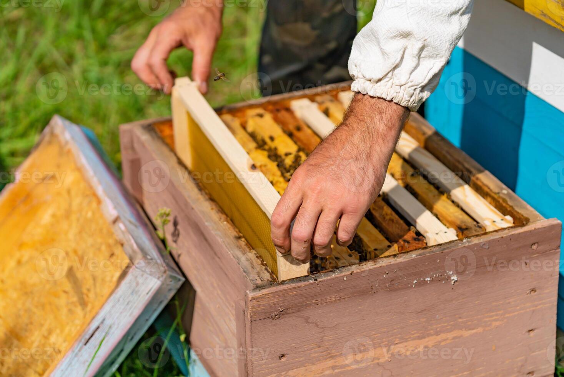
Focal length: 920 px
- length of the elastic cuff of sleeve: 0.3 feet
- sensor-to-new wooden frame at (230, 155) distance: 4.2 feet
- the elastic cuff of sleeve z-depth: 3.7 feet
